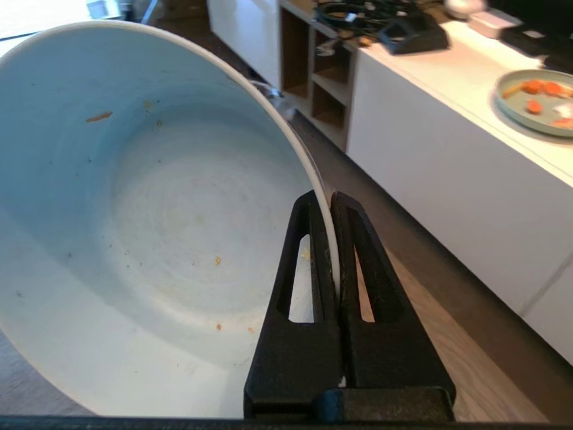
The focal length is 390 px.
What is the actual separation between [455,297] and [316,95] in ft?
2.17

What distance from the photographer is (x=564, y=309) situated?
0.62m

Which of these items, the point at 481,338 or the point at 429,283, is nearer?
the point at 481,338

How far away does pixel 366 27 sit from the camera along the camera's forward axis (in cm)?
87.1

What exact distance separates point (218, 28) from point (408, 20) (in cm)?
110.7

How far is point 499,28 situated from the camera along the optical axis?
2.765ft

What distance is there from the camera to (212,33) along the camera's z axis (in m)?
1.93

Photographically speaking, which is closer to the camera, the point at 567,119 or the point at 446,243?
the point at 567,119

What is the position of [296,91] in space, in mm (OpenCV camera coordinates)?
(33, -411, 1270)

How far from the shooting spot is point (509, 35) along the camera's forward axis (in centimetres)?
82.6

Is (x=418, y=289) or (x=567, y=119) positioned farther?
(x=418, y=289)

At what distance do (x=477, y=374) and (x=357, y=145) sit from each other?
599 mm

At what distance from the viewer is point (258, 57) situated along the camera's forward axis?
1414mm

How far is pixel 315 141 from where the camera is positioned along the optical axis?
4.207ft

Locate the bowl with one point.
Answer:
(139,221)

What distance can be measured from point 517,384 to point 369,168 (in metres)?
0.58

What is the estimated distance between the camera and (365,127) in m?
0.95

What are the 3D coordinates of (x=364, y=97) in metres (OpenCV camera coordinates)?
(0.184, -0.279, 0.900)
